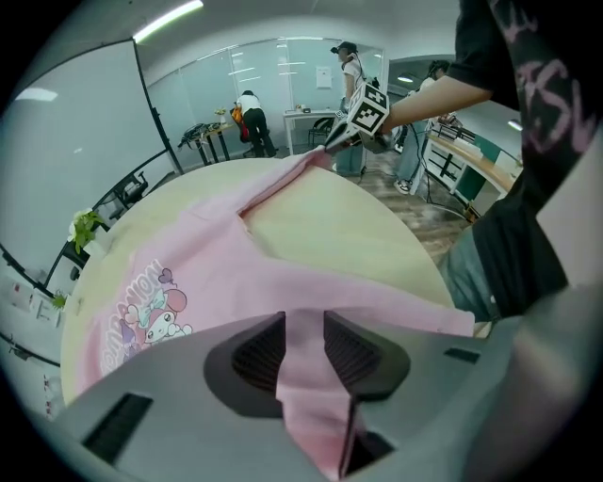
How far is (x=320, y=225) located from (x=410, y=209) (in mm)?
1551

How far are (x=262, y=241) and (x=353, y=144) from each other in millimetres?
335

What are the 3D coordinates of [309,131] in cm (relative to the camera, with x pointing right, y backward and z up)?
(15.7, -241.5, 225.2)

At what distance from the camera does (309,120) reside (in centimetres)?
238.2

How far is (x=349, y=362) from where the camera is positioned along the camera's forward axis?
0.254 ft

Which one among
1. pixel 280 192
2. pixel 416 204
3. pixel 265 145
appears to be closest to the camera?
pixel 280 192

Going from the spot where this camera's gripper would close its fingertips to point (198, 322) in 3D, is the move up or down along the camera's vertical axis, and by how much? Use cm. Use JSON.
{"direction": "down", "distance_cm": 2.7}

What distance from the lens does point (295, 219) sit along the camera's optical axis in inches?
8.02

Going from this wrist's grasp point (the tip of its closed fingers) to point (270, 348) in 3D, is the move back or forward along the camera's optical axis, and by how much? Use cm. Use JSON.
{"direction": "back", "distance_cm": 2.3}

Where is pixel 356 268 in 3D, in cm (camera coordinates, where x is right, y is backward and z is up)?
(5.8, -14.4, -2.7)

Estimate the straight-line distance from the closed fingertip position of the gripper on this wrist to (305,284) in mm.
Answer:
22

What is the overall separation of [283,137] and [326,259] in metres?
3.510

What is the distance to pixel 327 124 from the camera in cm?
213.2

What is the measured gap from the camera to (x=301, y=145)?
2778 mm

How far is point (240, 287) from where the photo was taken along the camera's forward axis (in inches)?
5.21

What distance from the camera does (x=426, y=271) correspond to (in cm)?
13.2

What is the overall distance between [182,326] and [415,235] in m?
1.453

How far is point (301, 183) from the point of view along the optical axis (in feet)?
0.891

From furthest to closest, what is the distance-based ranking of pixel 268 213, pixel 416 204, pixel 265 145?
pixel 265 145
pixel 416 204
pixel 268 213

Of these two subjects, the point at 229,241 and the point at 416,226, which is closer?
the point at 229,241

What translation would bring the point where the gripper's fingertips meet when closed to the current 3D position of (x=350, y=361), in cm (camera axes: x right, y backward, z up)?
(2.5, 3.4, -2.7)

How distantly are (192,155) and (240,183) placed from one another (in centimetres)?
394.5

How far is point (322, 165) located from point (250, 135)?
8.735ft

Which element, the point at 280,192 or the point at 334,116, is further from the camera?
the point at 334,116

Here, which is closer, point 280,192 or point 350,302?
point 350,302

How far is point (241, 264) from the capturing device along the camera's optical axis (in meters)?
0.148

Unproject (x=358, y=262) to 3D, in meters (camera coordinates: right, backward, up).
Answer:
(0.062, -0.149, -0.021)
